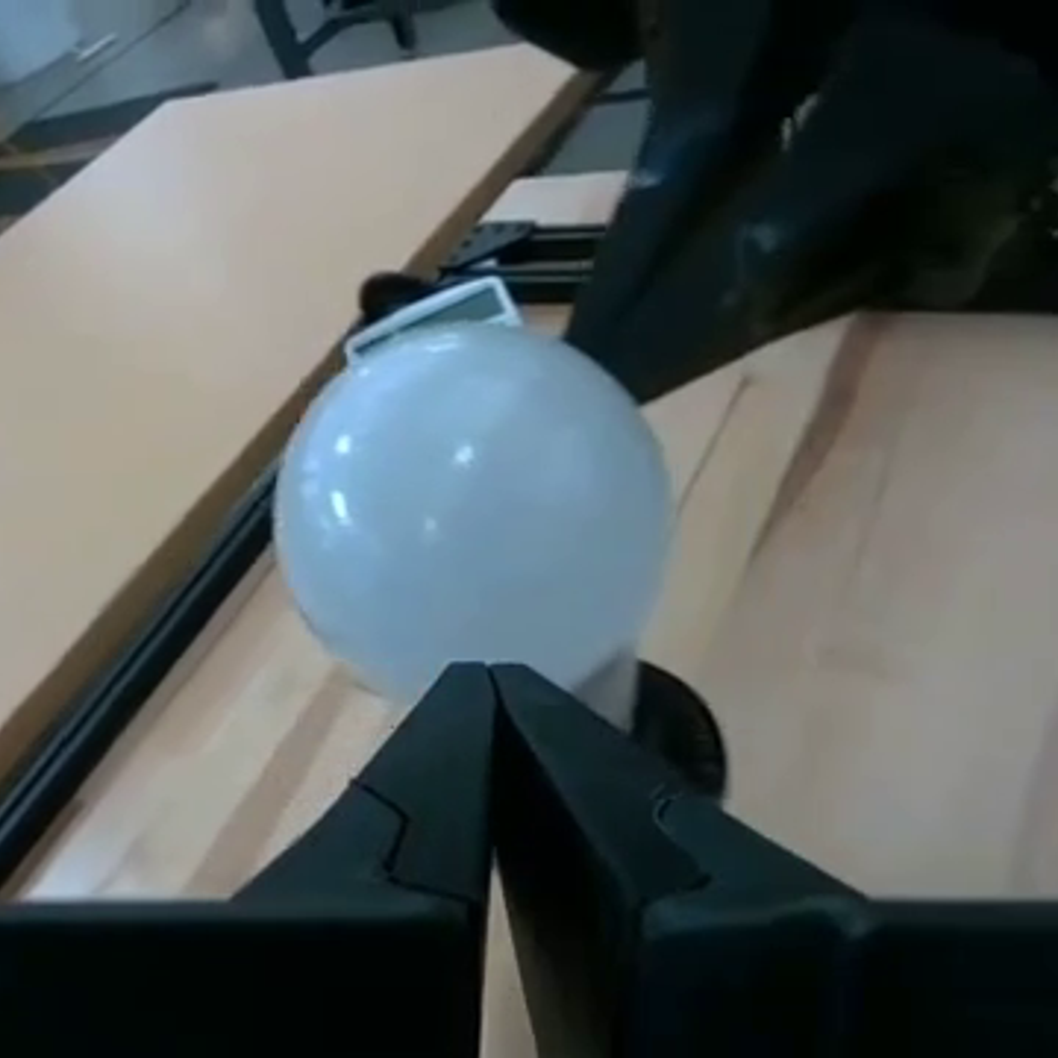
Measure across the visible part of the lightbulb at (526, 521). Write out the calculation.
Real size: about 5.6 cm
Edge pixels: (278, 495), (669, 536)
Apparent size = sqrt((669 - 278)^2 + (536 - 495)^2) = 393 px
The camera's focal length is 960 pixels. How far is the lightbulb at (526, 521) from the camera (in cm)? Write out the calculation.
Depth = focal length * real size / apparent size = 960 * 5.6 / 393 = 13.7 cm
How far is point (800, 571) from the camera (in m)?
0.459
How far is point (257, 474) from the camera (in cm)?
70.0
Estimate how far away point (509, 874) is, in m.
0.091
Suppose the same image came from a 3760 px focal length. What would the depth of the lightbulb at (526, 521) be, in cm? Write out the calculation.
Depth = focal length * real size / apparent size = 3760 * 5.6 / 393 = 53.6 cm
